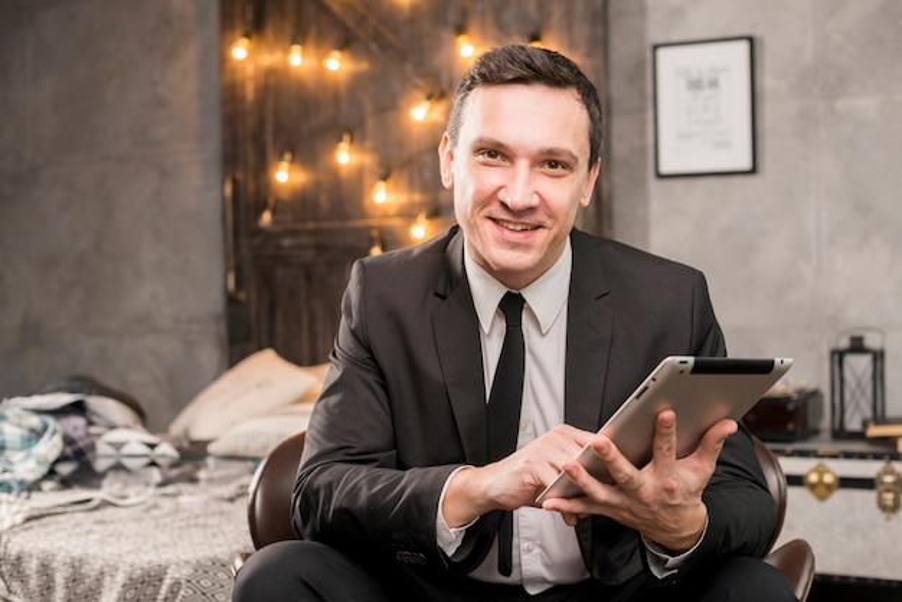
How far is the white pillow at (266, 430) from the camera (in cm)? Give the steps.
Endpoints: (207, 451), (311, 415)
Real span ≈ 31.8 cm
Apparent span = √((311 - 207)² + (451 - 415)²) = 110 px
Focal length ≈ 1140 px
Distance = focal length × real span / apparent span = 1140 × 31.8 / 110 = 329.6 cm
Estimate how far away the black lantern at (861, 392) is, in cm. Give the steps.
Endpoints: (856, 333), (858, 438)
Real span ≈ 37.1 cm
Apparent span = √((858 - 856)² + (438 - 333)²) = 105 px
Distance = focal length × real span / apparent span = 1140 × 37.1 / 105 = 402.8 cm
